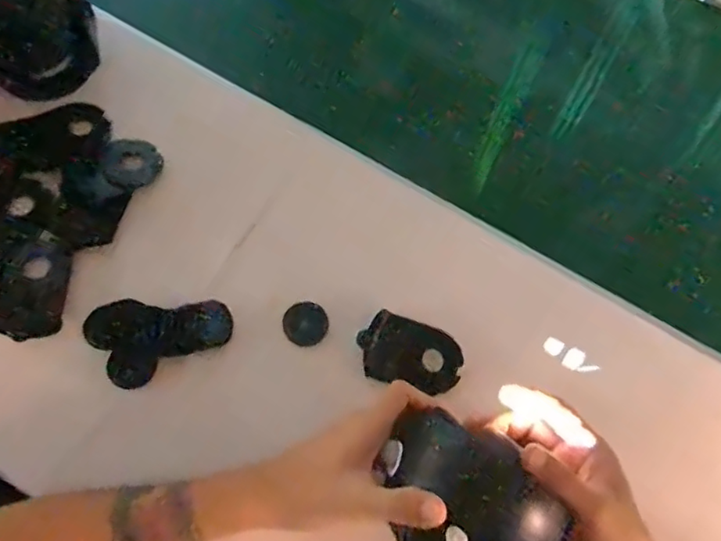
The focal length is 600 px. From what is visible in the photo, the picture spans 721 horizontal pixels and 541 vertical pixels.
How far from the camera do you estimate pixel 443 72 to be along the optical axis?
91.0cm

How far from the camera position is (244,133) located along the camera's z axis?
0.560 m

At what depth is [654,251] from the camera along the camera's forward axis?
0.920 meters

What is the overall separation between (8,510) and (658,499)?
538 mm

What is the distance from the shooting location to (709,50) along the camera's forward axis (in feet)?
2.513

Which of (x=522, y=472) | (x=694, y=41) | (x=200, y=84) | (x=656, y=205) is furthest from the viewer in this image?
(x=656, y=205)

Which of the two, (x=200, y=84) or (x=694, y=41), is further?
(x=694, y=41)

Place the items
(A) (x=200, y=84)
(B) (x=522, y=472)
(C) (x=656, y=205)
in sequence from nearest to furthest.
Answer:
(B) (x=522, y=472) < (A) (x=200, y=84) < (C) (x=656, y=205)

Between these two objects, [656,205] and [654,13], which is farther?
[656,205]

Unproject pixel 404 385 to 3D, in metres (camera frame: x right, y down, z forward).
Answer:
(0.032, 0.084, 0.435)

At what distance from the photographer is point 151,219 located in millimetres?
541

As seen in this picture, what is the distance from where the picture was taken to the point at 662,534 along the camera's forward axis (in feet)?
1.752

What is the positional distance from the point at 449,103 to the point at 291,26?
0.270m

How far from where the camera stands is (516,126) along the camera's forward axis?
918 mm

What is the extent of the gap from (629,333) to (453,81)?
47.9 cm

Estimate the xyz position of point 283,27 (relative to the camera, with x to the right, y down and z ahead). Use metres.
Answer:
(-0.119, -0.376, 0.925)

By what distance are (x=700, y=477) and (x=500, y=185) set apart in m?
0.539

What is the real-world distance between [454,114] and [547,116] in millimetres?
140

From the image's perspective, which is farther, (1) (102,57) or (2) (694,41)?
(2) (694,41)

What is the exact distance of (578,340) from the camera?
64.8cm

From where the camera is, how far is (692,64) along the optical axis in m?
0.783

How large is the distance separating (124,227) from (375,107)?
526 millimetres

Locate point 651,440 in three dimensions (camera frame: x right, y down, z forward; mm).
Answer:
(284, 166, 582)
